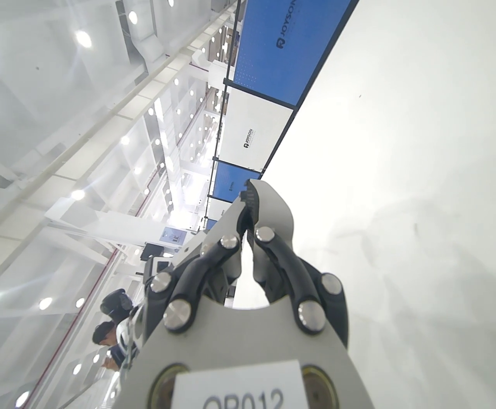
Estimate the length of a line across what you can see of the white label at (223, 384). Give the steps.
Actual span ≈ 3.3 cm
Endpoints: (174, 384), (303, 384)
Span in the image = 303 - 174 = 129 px
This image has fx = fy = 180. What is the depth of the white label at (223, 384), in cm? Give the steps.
Depth = focal length × actual span / span in the image = 180 × 3.3 / 129 = 4.6 cm
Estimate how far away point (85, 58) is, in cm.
374.8
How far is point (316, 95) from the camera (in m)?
0.361
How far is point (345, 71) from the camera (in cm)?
26.7
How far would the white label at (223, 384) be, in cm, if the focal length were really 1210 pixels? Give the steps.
Depth = focal length × actual span / span in the image = 1210 × 3.3 / 129 = 31.0 cm
